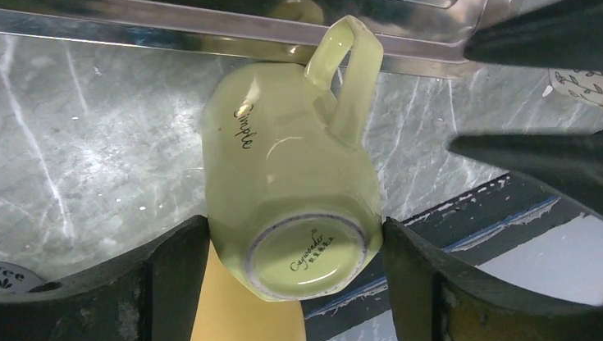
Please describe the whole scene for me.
A pale green mug with dark cursive lettering sits between dark gripper fingers over a grey, marble-patterned surface. A shiny metal tray runs along the top, and part of a yellowish-tan object shows at the bottom. More dark gripper parts reach in from the right, near a dark strip along the surface's edge.
Depth of the metal tray seen at x=128, y=28 from the viewer? A rough figure will do. Use a full sentence.
The camera depth at the metal tray seen at x=128, y=28 is 172 millimetres.
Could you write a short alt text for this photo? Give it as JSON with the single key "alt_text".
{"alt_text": "A pale green mug between dark gripper fingers on a grey marbled surface, beside a shiny metal tray"}
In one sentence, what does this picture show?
It shows a close view of a light green mug between a gripper's dark fingers, above a grey marbled surface next to a metal tray.
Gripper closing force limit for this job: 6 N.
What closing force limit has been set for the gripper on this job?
6 N
